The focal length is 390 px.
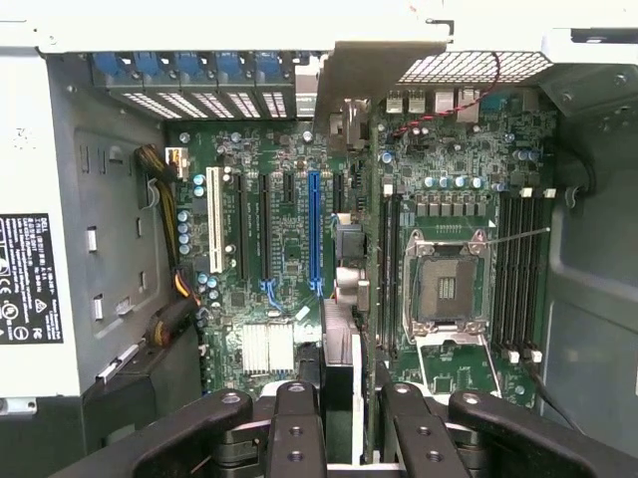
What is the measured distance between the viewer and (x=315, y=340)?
0.34m

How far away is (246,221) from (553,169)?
10.51 inches

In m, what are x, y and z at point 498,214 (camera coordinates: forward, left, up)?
(0.339, -0.157, 0.025)

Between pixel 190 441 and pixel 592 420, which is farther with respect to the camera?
pixel 592 420

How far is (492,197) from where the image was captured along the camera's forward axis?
33.6cm

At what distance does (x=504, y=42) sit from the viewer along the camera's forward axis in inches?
6.91

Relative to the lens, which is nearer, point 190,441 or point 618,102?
point 190,441

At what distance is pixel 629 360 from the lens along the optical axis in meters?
0.26

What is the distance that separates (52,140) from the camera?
0.18 metres

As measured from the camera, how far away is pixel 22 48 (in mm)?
171

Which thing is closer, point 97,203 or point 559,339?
point 97,203

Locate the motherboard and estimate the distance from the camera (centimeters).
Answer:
[290,249], 33.6 centimeters

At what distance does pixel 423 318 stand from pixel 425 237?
72 millimetres

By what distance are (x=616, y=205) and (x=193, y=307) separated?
31.3 cm

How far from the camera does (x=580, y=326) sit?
0.31 m

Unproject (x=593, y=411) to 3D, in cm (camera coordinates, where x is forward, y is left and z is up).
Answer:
(29.6, -21.0, -12.8)

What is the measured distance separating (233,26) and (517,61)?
17.2 cm

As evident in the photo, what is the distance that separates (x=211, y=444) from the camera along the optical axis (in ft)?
0.32
